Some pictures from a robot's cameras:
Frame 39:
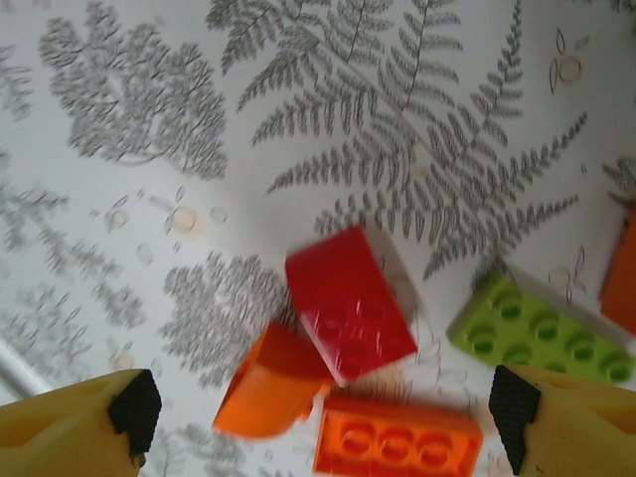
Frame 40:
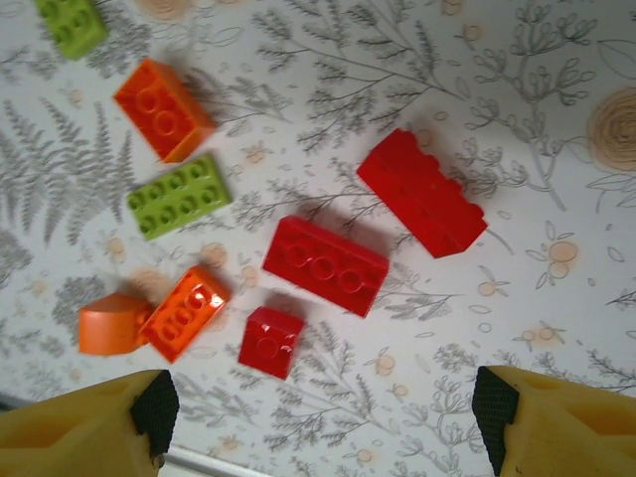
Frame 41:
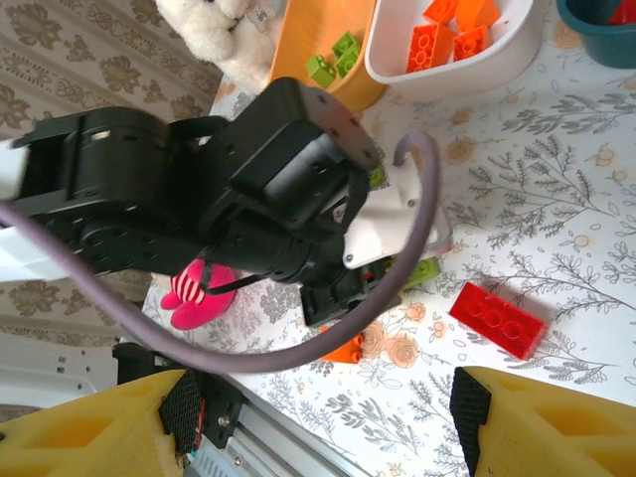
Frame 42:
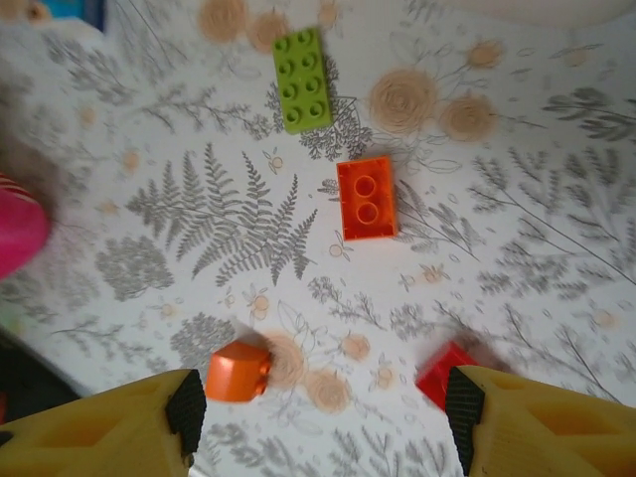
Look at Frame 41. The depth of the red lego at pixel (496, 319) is 29 cm.
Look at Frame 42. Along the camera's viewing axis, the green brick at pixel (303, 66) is 25 cm out.
